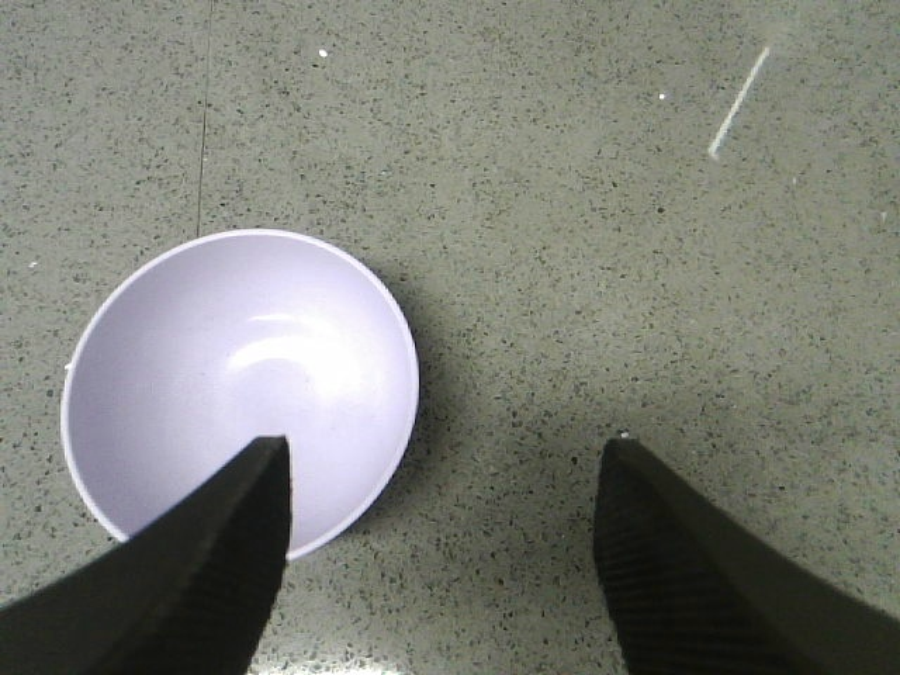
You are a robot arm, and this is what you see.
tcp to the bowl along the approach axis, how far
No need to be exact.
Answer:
Something like 19cm.
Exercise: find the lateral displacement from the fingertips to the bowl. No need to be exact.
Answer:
About 9cm left.
